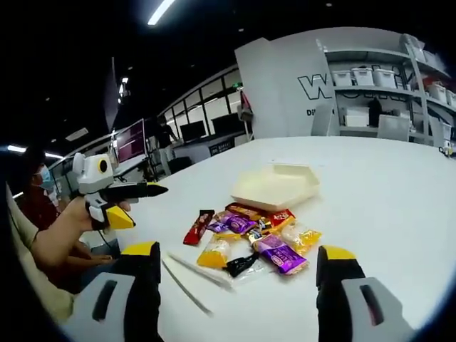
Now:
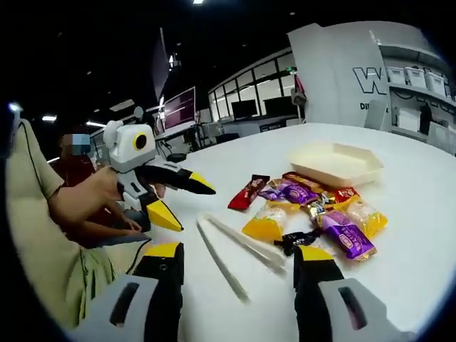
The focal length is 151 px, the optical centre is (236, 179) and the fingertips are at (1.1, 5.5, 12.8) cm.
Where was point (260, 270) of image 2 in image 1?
[216, 290]
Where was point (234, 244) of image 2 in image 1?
[192, 272]
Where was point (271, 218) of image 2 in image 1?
[216, 250]
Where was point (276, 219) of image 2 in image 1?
[220, 250]
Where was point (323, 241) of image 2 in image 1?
[261, 261]
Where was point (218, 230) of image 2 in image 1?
[179, 264]
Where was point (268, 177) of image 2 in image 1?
[213, 211]
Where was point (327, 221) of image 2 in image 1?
[261, 246]
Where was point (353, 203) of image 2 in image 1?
[286, 225]
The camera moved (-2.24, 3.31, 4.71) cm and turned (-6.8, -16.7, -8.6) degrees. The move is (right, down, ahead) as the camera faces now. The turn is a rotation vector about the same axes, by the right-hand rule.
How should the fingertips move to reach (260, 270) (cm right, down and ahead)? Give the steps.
In image 1: (216, 290)
Lens distortion: too large to triangulate
Depth ≈ 12.5 cm
Right of the camera ≈ 2.4 cm
Down from the camera ≈ 8.9 cm
Offset = (right, down, depth) − fingertips = (2.4, 8.9, 12.5) − (1.1, 5.5, 12.8) = (1.3, 3.4, -0.3) cm
Between the fingers? no
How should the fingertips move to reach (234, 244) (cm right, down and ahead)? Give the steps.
In image 1: (192, 272)
Lens distortion: too large to triangulate
Depth ≈ 16.4 cm
Right of the camera ≈ -0.2 cm
Down from the camera ≈ 7.6 cm
Offset = (right, down, depth) − fingertips = (-0.2, 7.6, 16.4) − (1.1, 5.5, 12.8) = (-1.3, 2.1, 3.6) cm
Between the fingers? no
